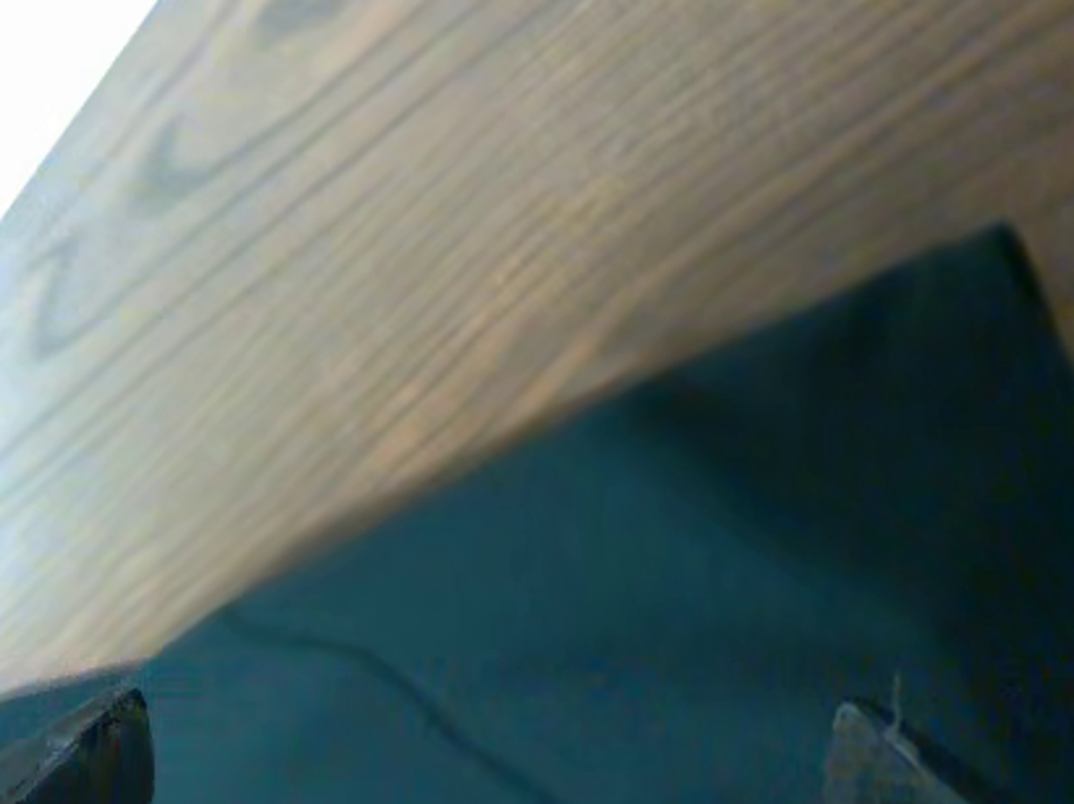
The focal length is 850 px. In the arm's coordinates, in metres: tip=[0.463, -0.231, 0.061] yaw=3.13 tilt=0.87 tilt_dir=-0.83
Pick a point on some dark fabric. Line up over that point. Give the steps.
Dark fabric: at (493, 721)
Going straight down, the gripper lands at: (739, 705)
Offset right in the picture ≈ -0.055 m
Offset up in the picture ≈ -0.009 m
Picture right, in the arm's axes = (cos(yaw), sin(yaw)) = (cos(3.13), sin(3.13)) = (-1.000, 0.012)
Picture up, in the arm's axes = (-sin(yaw), cos(yaw)) = (-0.012, -1.000)
Move = offset right × picture right + offset up × picture up = -0.055 × (-1.000, 0.012) + (-0.009) × (-0.012, -1.000) = (0.055, 0.008) m
New position = tip + move = (0.463, -0.231) + (0.055, 0.008) = (0.518, -0.223) m
Distance to move = √(0.055² + 0.008²) = 0.056 m
Lined up already (within 0.02 m)? 0.056 ≥ 0.02, so no
